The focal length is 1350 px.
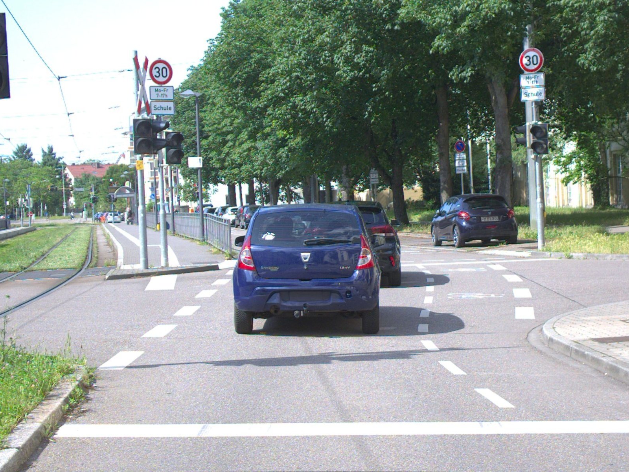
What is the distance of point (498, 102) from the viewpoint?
50030 mm

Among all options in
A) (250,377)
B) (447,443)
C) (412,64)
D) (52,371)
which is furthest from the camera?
(412,64)

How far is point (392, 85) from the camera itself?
51300 mm

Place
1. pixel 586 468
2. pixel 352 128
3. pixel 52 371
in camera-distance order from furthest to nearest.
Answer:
pixel 352 128, pixel 52 371, pixel 586 468

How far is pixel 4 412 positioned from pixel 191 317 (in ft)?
30.6

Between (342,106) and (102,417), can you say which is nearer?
(102,417)

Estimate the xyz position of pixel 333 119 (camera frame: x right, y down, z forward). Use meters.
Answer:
(0.77, -4.60, 53.65)

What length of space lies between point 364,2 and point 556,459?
3357 centimetres

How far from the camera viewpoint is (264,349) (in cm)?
1394

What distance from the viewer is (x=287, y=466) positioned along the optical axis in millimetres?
7692

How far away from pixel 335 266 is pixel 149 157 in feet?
44.4

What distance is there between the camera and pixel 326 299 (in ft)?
49.8

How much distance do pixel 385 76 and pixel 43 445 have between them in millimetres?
44660

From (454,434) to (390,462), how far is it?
1058 mm

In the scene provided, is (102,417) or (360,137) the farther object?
(360,137)

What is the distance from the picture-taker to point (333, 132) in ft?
184

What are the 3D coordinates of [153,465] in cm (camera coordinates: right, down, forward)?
(-92, 130, 771)

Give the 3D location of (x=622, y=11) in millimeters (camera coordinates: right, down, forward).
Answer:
(6862, -4969, 29972)

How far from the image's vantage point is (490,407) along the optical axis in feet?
32.9

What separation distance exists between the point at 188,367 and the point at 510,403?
3447 mm

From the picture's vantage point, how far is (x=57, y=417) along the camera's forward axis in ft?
29.3

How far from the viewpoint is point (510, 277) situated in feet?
77.7

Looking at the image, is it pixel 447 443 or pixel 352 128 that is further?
pixel 352 128
